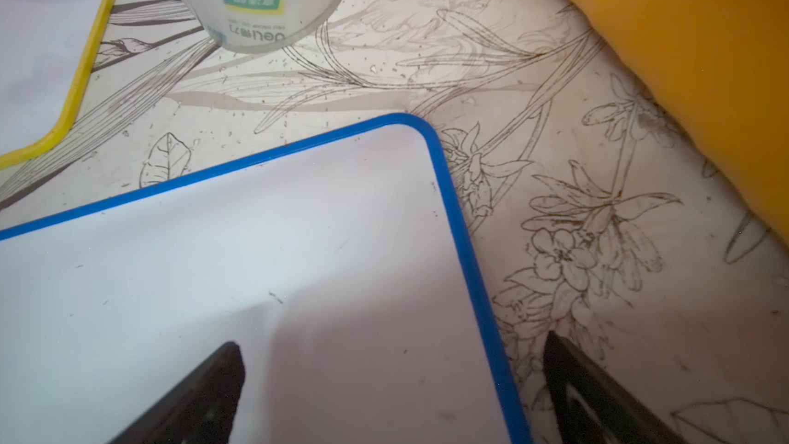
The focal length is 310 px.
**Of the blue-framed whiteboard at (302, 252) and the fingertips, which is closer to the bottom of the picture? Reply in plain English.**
The fingertips are closer to the bottom edge than the blue-framed whiteboard at (302, 252).

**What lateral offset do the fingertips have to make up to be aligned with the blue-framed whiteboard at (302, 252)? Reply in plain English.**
Roughly 39 mm left for the blue-framed whiteboard at (302, 252).

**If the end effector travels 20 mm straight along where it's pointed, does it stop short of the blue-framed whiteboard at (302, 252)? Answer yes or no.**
yes

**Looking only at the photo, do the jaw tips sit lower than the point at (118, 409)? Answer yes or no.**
No.

